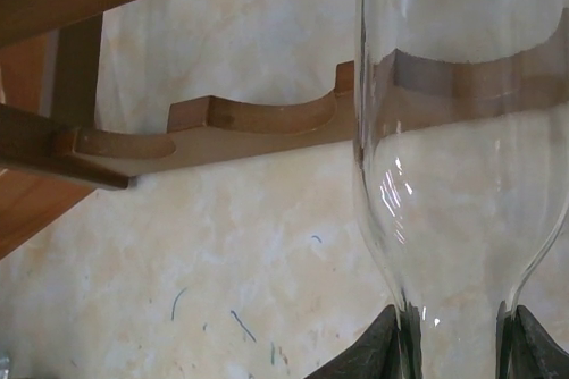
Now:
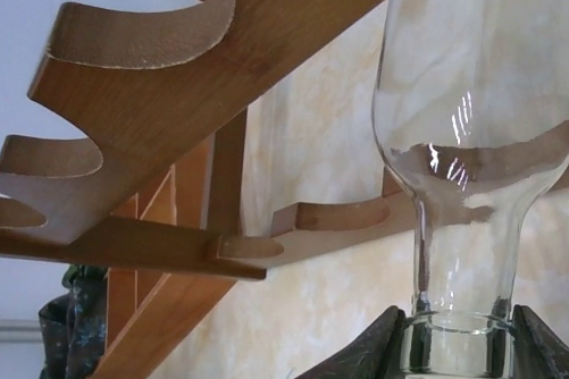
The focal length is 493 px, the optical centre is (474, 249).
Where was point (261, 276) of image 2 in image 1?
[128, 185]
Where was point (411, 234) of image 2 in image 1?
[343, 149]
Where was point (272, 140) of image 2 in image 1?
[143, 27]
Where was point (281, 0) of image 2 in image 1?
out of view
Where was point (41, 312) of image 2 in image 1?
out of view
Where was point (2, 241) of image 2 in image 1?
out of view
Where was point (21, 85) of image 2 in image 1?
out of view
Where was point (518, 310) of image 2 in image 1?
on the gripper
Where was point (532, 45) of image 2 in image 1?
out of view
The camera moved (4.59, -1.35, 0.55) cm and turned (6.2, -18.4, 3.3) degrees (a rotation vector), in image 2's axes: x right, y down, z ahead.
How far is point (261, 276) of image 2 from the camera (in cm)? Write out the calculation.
Match in image 1: (128, 185)
Lens distortion: small
Without the rotation = (128, 185) rotated by (-6.2, 18.4, -3.3) degrees = (327, 257)
Disparity in x = 327 - 261 = 66 px
Pixels from centre = 327 - 474 = -147 px
Depth = (focal length · move right - pixels from centre · move ahead) / disparity = (493 · 4.59 - (-147) · 0.55) / 66 = (2262.87 - (-80.85)) / 66 = 2343.72 / 66 = 35.5 cm
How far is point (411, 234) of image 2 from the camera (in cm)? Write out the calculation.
Match in image 1: (343, 149)
Lens distortion: small
Without the rotation = (343, 149) rotated by (-6.2, 18.4, -3.3) degrees = (501, 209)
Disparity in x = 501 - 411 = 90 px
Pixels from centre = 501 - 474 = 27 px
Depth = (focal length · move right - pixels from centre · move ahead) / disparity = (493 · 4.59 - 27 · 0.55) / 90 = (2262.87 - 14.85) / 90 = 2248.02 / 90 = 25.0 cm
